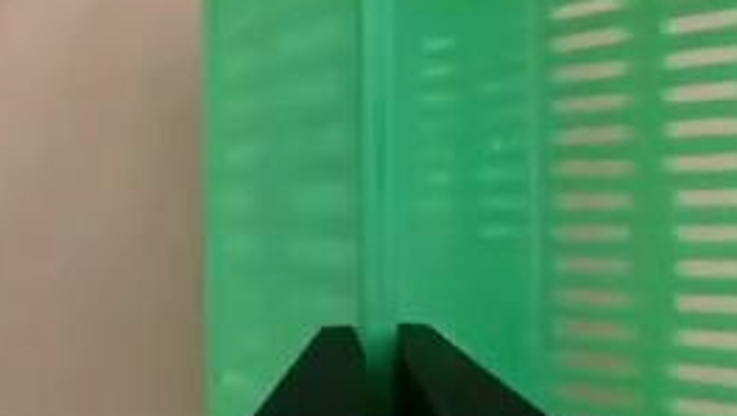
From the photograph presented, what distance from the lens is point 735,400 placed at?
0.167 metres

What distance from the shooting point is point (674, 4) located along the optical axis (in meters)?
0.176

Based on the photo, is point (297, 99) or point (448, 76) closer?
point (297, 99)

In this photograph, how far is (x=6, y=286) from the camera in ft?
0.608

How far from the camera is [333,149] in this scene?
0.117 meters

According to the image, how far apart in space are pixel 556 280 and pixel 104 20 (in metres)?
0.113

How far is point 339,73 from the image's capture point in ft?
0.376

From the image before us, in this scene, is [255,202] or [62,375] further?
[62,375]

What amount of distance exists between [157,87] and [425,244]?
7.0 centimetres

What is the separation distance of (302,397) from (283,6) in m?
0.067

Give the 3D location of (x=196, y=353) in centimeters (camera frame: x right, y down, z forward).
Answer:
(-3.7, 3.1, 19.3)

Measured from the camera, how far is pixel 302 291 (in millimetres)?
127

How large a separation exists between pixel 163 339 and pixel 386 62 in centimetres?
10.9

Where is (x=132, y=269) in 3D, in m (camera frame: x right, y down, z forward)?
(-0.051, 0.013, 0.192)

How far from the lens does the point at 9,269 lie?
7.32 inches

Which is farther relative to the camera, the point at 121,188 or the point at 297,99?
the point at 121,188

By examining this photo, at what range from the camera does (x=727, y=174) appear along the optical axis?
0.169 m

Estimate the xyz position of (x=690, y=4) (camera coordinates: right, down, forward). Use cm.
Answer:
(5.9, -3.8, 17.4)

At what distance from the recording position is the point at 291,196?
130 millimetres

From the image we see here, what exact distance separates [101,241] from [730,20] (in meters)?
0.131
